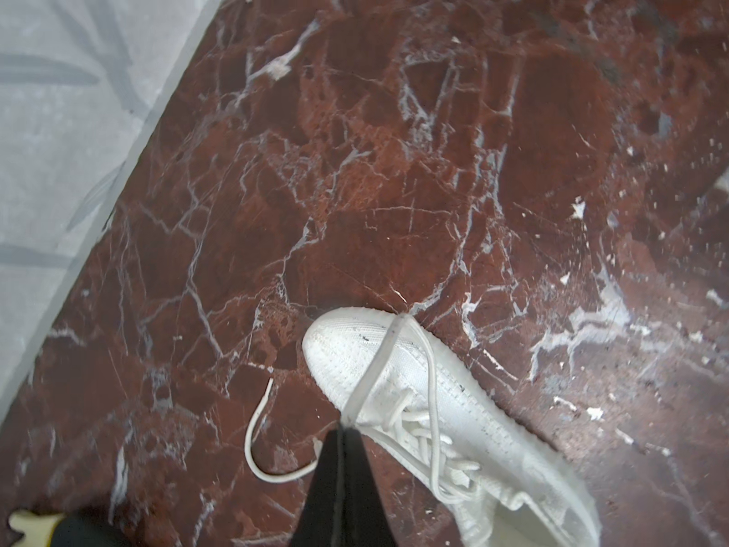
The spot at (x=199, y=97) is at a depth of 31.8 cm.
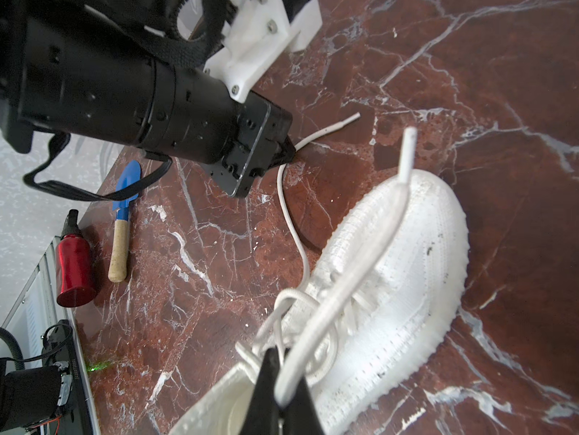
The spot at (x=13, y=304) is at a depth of 52.7 cm.
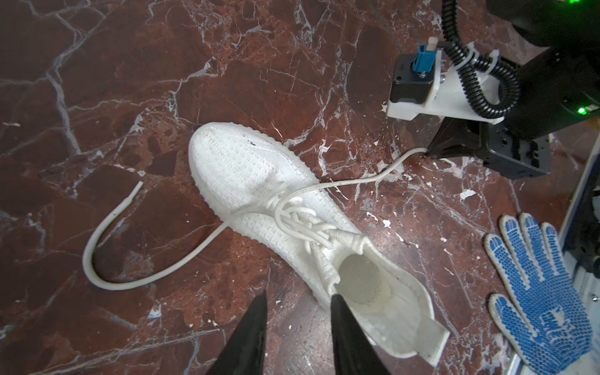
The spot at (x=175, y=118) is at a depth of 22.0 cm.
